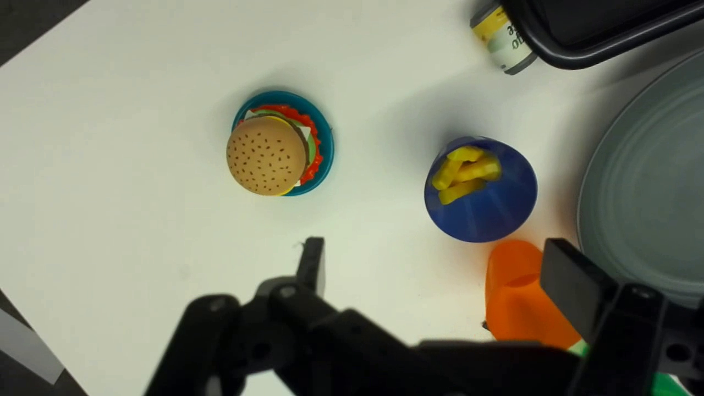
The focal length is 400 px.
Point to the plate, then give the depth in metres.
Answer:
(654,181), 0.339 metres

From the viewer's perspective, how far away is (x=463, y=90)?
341mm

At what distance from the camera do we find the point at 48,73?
39.8 centimetres

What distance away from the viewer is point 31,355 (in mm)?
1712

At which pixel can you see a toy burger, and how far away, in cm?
(267, 156), 31.8 cm

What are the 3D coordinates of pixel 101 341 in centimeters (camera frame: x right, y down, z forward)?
(-32.6, 18.4, 52.2)

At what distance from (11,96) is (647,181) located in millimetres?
608

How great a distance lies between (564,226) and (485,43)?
0.594 ft

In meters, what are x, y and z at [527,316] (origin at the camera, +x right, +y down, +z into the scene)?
(0.158, 0.107, 0.368)

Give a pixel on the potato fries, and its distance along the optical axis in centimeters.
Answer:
(477, 170), 32.9 centimeters

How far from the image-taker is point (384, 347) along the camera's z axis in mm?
86

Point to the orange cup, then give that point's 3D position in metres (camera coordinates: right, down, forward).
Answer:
(517,308), at (0.153, 0.103, 0.378)

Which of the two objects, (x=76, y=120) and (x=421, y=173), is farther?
(x=76, y=120)

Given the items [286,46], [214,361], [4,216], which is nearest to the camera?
[214,361]

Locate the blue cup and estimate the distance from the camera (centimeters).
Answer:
(489,218), 32.4 centimeters

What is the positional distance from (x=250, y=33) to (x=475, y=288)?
32.1cm

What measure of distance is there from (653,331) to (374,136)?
29.3 centimetres

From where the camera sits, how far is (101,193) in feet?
1.437

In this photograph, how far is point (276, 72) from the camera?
1.181ft

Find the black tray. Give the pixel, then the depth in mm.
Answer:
(575, 59), 295 mm

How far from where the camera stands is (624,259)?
0.355 meters

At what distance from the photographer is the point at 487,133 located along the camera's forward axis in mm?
351

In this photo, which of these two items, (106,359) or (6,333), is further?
(6,333)
